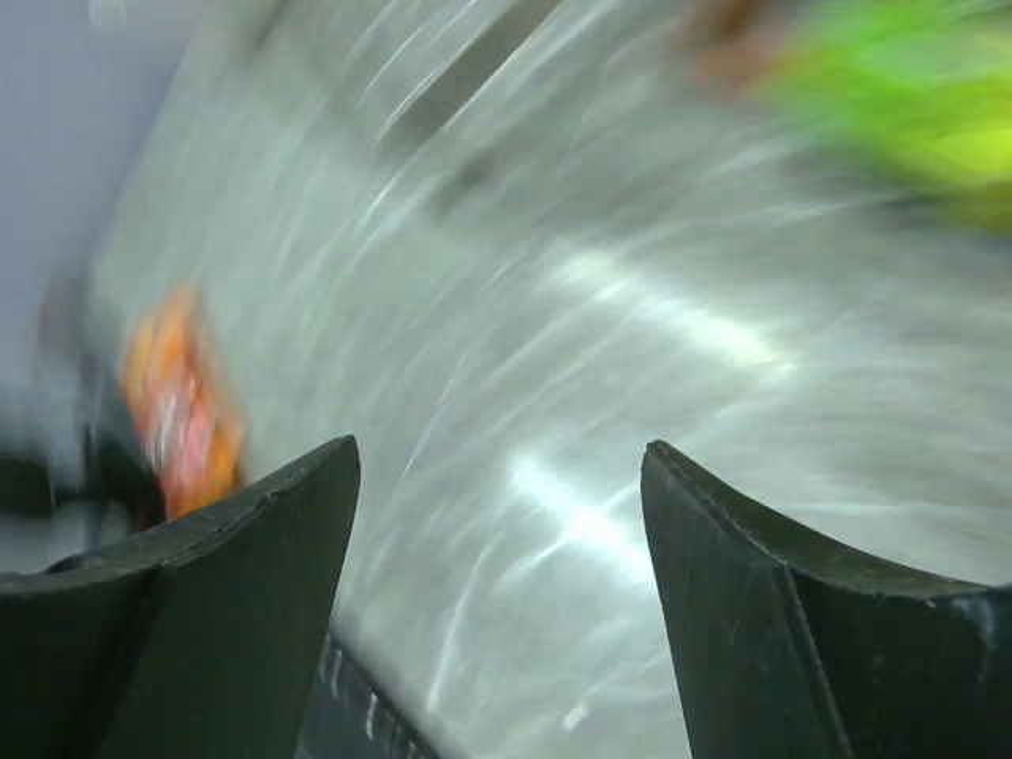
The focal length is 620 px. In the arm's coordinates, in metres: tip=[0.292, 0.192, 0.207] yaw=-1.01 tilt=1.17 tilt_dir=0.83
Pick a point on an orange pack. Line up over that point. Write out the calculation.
Orange pack: pixel (187, 427)
Spot straight below the gripper: (714, 484)
Offset right in the image ≈ -0.416 m
Offset up in the image ≈ 0.051 m
Image right, in the arm's axes = (cos(yaw), sin(yaw)) = (cos(-1.01), sin(-1.01)) = (0.532, -0.847)
Image up, in the arm's axes = (-sin(yaw), cos(yaw)) = (0.847, 0.532)
Move = offset right × image right + offset up × image up = -0.416 × (0.532, -0.847) + 0.051 × (0.847, 0.532) = (-0.178, 0.379) m
Goal = tip + move = (0.292, 0.192) + (-0.178, 0.379) = (0.114, 0.571) m
Length of the move = √((-0.178)² + 0.379²) = 0.419 m
Already lined up (within 0.02 m)? 0.419 ≥ 0.02, so no
